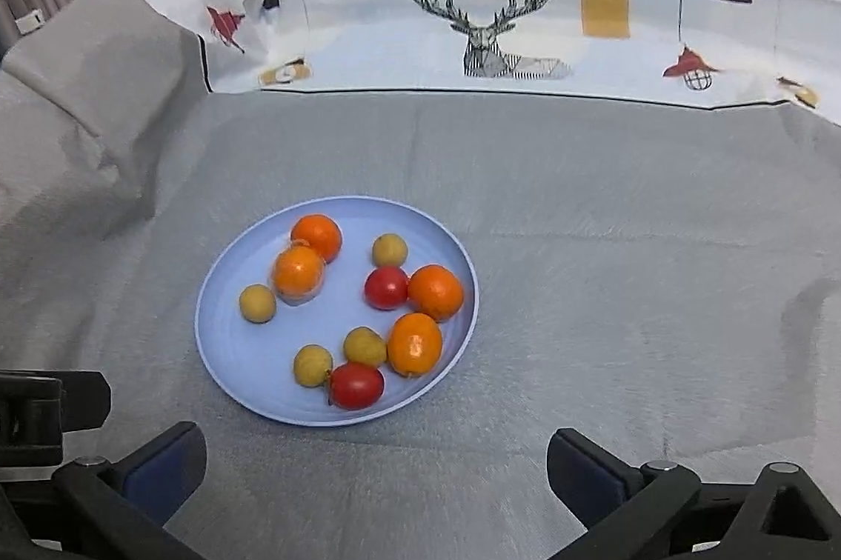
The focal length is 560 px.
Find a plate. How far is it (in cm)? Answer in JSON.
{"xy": [248, 360], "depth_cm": 37.0}
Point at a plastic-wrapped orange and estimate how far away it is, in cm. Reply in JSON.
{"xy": [298, 273], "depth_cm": 37.6}
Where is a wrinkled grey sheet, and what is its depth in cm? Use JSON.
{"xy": [725, 293], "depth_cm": 35.5}
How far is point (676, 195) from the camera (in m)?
0.42
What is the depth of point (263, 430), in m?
0.34
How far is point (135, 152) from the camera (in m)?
0.44
